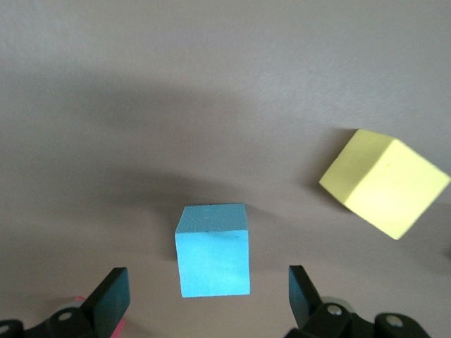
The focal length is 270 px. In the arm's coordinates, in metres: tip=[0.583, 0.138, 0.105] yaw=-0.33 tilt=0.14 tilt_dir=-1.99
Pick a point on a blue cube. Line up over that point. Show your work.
Blue cube: at (213, 251)
Where the gripper would land: (214, 223)
Gap right in the picture ≈ 0.000 m
Gap up in the picture ≈ -0.018 m
Picture right, in the arm's axes = (cos(yaw), sin(yaw)) = (cos(-0.33), sin(-0.33)) = (0.946, -0.324)
Picture up, in the arm's axes = (-sin(yaw), cos(yaw)) = (0.324, 0.946)
Move = gap right × picture right + gap up × picture up = 0.000 × (0.946, -0.324) + (-0.018) × (0.324, 0.946) = (-0.006, -0.017) m
New position = tip + move = (0.583, 0.138) + (-0.006, -0.017) = (0.577, 0.121) m
Distance to move = √((-0.006)² + (-0.017)²) = 0.018 m
Lined up before moving (within 0.02 m)? 0.018 < 0.02, so yes
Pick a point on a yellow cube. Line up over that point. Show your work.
Yellow cube: at (383, 182)
Where the gripper would land: (214, 223)
Gap right in the picture ≈ 0.130 m
Gap up in the picture ≈ 0.037 m
Picture right, in the arm's axes = (cos(yaw), sin(yaw)) = (cos(-0.33), sin(-0.33)) = (0.946, -0.324)
Picture up, in the arm's axes = (-sin(yaw), cos(yaw)) = (0.324, 0.946)
Move = gap right × picture right + gap up × picture up = 0.130 × (0.946, -0.324) + 0.037 × (0.324, 0.946) = (0.135, -0.007) m
New position = tip + move = (0.583, 0.138) + (0.135, -0.007) = (0.718, 0.131) m
Distance to move = √(0.135² + (-0.007)²) = 0.135 m
Lined up before moving (within 0.02 m)? 0.135 ≥ 0.02, so no
